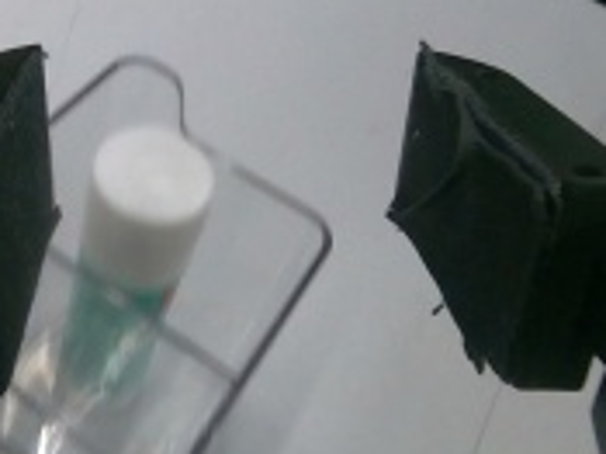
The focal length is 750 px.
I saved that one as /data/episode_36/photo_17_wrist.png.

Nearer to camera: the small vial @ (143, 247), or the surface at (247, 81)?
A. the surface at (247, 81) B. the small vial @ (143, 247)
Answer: B.
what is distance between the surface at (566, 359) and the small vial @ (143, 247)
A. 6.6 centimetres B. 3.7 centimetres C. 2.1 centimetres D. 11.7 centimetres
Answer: D.
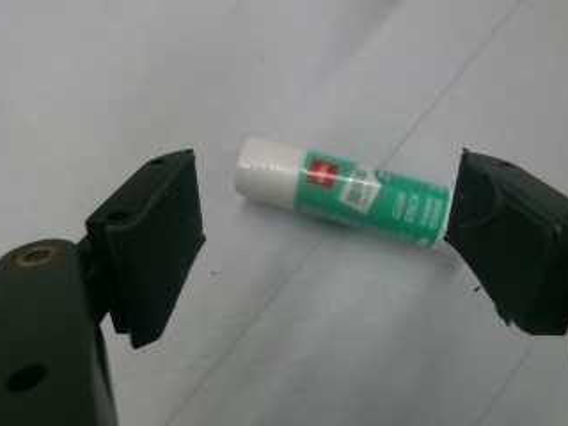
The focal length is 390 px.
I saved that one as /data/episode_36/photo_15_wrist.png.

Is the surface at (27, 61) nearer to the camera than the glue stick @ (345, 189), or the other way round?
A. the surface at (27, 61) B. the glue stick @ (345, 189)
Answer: B.
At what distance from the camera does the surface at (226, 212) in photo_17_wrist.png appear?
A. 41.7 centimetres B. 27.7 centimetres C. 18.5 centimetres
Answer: B.
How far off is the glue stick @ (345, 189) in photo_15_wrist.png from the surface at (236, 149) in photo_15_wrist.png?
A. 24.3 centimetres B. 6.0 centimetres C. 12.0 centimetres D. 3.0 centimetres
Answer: B.
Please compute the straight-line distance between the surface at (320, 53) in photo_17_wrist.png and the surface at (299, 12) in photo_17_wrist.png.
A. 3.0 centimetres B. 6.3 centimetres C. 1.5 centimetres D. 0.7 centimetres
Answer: A.
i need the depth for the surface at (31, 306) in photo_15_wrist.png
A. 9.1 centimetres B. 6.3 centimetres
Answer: B.
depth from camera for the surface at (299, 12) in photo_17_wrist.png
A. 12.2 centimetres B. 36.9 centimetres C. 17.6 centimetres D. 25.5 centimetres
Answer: B.
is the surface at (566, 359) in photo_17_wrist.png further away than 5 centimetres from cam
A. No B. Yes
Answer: B.
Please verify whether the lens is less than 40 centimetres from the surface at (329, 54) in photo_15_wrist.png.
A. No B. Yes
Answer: B.
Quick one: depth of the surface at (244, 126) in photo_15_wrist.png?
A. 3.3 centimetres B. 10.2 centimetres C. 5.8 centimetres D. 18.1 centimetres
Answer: D.
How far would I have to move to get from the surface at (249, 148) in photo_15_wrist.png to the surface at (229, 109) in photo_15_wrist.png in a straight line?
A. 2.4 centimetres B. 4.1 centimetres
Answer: B.
